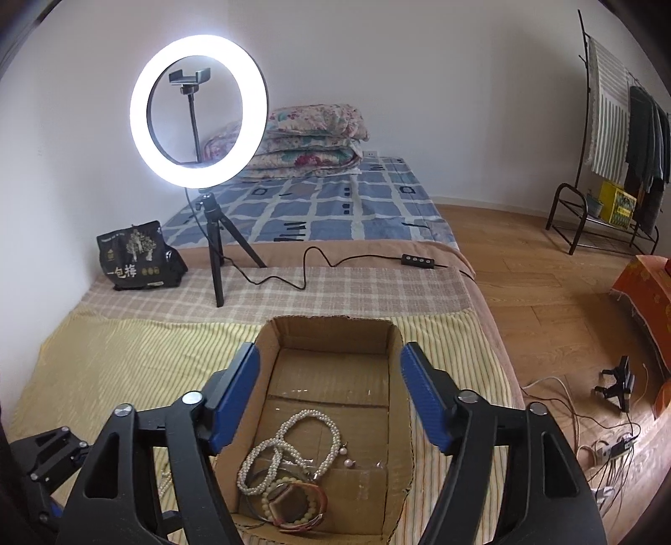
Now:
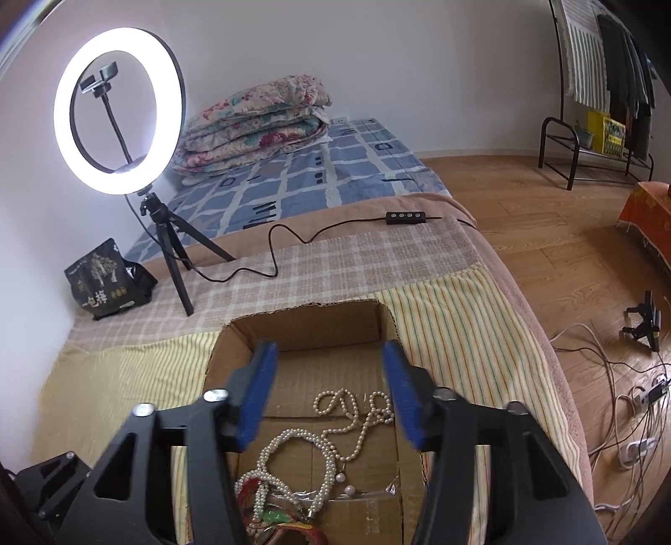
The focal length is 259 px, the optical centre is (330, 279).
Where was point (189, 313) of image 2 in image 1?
[219, 305]
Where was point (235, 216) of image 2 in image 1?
[266, 226]
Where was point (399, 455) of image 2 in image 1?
[390, 439]
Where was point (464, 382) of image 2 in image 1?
hidden
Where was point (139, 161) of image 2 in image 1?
[209, 162]
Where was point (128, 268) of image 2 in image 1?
[166, 252]
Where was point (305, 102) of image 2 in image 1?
[345, 133]
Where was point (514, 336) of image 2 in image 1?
[487, 368]
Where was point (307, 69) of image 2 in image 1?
[350, 97]
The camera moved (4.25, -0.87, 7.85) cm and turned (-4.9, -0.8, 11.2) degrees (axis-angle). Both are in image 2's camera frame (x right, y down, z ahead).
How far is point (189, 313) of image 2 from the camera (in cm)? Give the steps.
In image 1: (219, 305)
Lens distortion: too large to triangulate
Depth by eye ≈ 37.5 cm
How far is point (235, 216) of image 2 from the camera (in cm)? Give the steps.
In image 1: (266, 226)
Lens distortion: too large to triangulate
Depth by eye ≈ 62.5 cm
